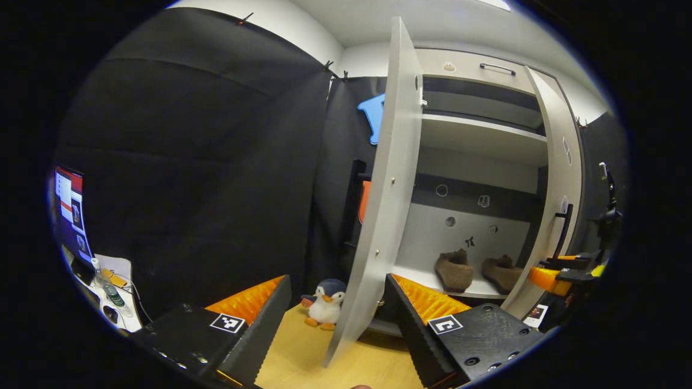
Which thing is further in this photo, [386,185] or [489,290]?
[489,290]

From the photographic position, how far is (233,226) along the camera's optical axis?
0.76 metres

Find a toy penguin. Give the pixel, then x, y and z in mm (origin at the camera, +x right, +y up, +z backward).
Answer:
[325,302], at (-77, -460, -614)

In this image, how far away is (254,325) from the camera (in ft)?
0.22

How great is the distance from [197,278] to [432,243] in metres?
1.02

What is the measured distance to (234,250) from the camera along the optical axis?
76.6 centimetres

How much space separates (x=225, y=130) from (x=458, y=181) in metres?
0.94

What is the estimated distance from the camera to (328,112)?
1.12 meters

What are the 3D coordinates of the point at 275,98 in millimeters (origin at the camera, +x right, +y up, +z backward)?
(-350, 541, -800)

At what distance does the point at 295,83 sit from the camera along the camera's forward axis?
869 mm

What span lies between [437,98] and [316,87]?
2.510 feet

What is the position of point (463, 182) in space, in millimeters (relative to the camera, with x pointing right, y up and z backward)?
(425, 50, -603)

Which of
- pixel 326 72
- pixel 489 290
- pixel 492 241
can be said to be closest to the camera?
pixel 489 290

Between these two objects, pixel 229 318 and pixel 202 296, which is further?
pixel 202 296

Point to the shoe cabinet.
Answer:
[474,154]

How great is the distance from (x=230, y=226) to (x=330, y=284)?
515 millimetres

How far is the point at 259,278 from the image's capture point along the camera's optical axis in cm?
87.3

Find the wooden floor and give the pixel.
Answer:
(298, 365)

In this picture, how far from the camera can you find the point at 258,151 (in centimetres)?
80.4

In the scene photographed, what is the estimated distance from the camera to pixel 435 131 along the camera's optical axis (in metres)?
0.50
